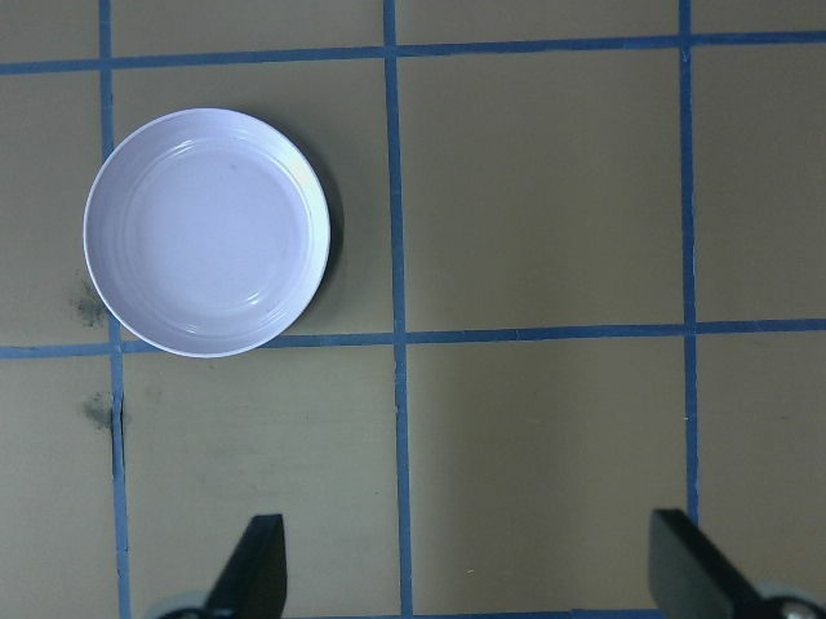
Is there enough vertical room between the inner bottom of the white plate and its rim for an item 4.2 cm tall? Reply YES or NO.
NO.

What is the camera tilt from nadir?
2°.

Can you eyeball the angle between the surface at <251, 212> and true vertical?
89°.

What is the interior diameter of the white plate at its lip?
18.8 cm.

